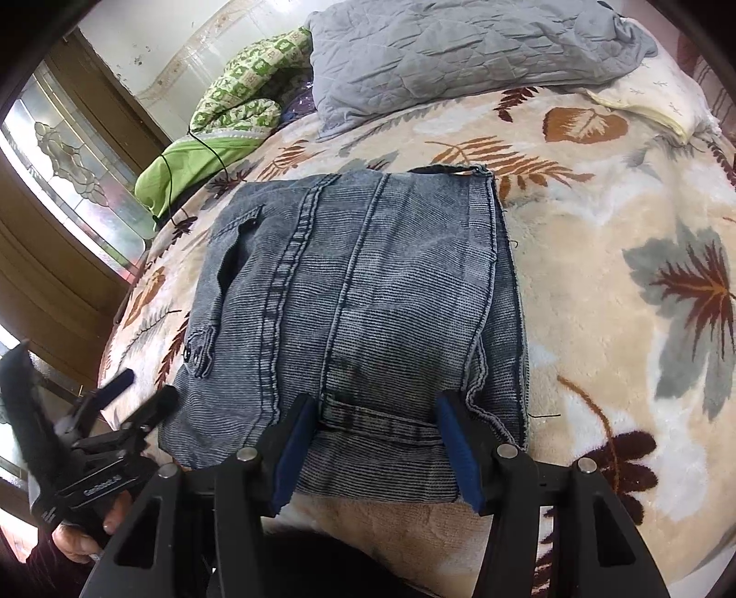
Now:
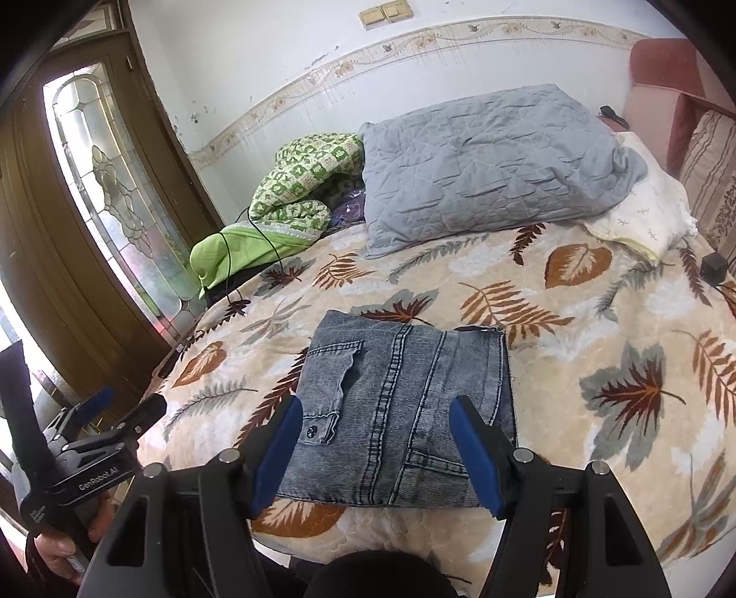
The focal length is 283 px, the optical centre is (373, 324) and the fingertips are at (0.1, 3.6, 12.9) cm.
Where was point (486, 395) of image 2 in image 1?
[467, 279]
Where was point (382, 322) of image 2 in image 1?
[300, 180]
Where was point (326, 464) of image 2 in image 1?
[204, 413]
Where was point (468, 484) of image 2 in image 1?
[433, 460]
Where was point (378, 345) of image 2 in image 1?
[280, 207]
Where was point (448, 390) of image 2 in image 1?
[392, 270]
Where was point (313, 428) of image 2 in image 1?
[199, 352]
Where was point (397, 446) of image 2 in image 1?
[302, 385]
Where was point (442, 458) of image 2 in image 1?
[382, 412]
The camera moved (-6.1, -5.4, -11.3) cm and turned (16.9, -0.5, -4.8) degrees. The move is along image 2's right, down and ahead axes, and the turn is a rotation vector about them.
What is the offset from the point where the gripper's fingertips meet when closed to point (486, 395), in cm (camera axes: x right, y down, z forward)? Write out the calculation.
Same point in image 1: (467, 279)
Lens distortion: too large to triangulate
Estimated depth ≈ 24.0 cm
Right of the camera ≈ 10.4 cm
Down from the camera ≈ 6.6 cm
Offset = (right, down, depth) − fingertips = (10.4, 6.6, 24.0) − (0.1, 3.6, 12.9) = (10.3, 3.0, 11.1) cm
Would closing now pinch that exact spot? no
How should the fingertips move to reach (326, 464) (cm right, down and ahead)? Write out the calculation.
Same point in image 1: (204, 413)
Lens distortion: too large to triangulate
Estimated depth ≈ 22.2 cm
Right of the camera ≈ -4.1 cm
Down from the camera ≈ 12.2 cm
Offset = (right, down, depth) − fingertips = (-4.1, 12.2, 22.2) − (0.1, 3.6, 12.9) = (-4.2, 8.6, 9.3) cm
Would closing now pinch that exact spot? no
